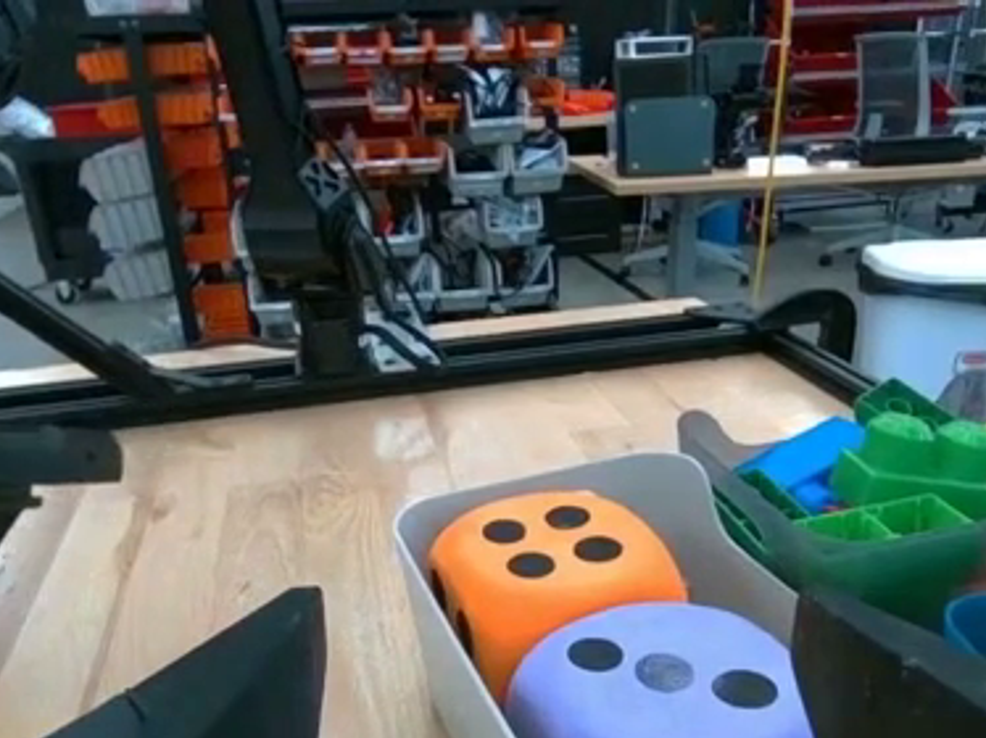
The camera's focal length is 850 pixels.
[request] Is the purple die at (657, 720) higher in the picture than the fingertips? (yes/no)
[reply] No.
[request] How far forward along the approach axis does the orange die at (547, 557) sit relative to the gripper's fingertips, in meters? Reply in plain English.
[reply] The forward offset of the orange die at (547, 557) from the gripper's fingertips along the gripper's axis is 0.180 meters.
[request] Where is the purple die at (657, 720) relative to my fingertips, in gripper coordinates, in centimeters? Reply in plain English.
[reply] In the end effector's own frame, reaching the purple die at (657, 720) takes a move of 3.5 centimeters right, 8.5 centimeters down and 9.5 centimeters forward.
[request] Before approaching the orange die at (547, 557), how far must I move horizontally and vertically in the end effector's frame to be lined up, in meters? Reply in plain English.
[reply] The alignment correction needed for the orange die at (547, 557) in gripper coordinates is 0.011 meters right and 0.077 meters down.
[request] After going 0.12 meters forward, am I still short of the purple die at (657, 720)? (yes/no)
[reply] no
